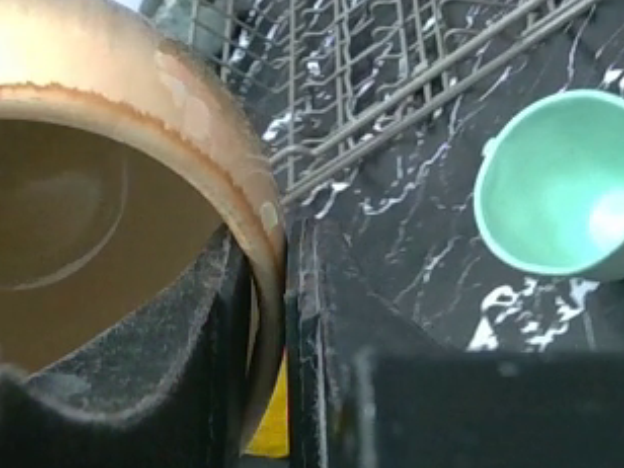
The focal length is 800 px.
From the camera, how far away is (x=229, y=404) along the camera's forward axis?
0.351ft

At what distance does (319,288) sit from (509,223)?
0.29 metres

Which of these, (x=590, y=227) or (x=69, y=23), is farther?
(x=590, y=227)

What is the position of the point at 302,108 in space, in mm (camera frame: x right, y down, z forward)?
(-8, -105, 660)

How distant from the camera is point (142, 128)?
0.362 feet

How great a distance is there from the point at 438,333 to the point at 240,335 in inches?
13.71

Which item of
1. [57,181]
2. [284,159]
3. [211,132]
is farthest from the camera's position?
[284,159]

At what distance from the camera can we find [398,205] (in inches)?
20.59

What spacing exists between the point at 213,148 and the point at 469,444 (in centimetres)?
8.9

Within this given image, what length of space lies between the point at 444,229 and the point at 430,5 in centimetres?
17.8

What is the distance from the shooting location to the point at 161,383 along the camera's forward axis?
0.07 m

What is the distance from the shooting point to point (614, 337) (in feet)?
1.21

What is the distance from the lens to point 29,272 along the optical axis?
17.6 centimetres

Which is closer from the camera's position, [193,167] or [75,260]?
[193,167]

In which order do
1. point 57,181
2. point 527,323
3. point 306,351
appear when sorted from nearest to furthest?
point 306,351
point 57,181
point 527,323

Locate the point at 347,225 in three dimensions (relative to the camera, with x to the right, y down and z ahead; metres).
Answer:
(0.025, -0.007, 0.561)

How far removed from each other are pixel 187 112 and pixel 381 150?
44.8cm

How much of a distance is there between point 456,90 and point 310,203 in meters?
0.16

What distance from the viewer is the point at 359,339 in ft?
0.29

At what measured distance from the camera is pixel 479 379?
0.03 metres

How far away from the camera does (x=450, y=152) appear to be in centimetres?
50.1

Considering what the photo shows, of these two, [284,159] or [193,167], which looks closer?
[193,167]

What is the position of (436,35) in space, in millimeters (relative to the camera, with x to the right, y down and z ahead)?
(87, -138, 543)
